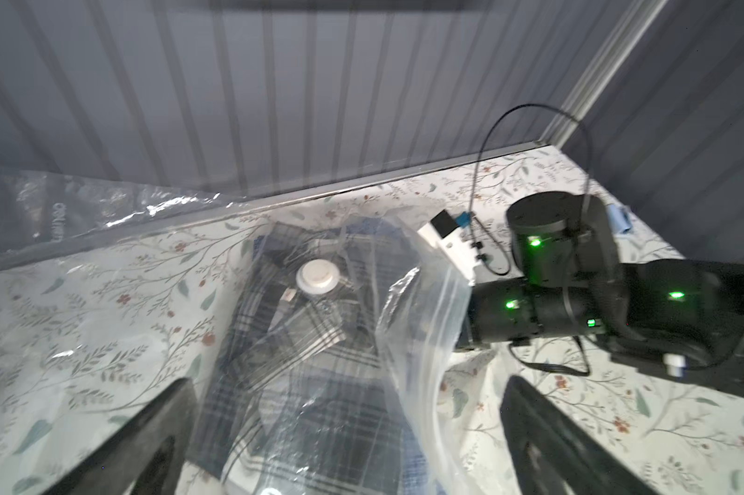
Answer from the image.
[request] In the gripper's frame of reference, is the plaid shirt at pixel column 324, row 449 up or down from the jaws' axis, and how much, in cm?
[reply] 24cm down
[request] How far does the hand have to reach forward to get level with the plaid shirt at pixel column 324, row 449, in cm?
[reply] about 11cm
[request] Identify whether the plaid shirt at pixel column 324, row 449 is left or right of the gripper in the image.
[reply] left
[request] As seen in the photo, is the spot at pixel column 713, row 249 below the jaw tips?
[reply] no
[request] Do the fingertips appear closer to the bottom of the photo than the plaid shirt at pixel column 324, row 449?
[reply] no
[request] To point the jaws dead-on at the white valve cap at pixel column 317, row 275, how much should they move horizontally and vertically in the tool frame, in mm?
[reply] 36mm to the left, 150mm down
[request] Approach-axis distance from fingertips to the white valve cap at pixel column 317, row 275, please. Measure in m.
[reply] about 0.25m
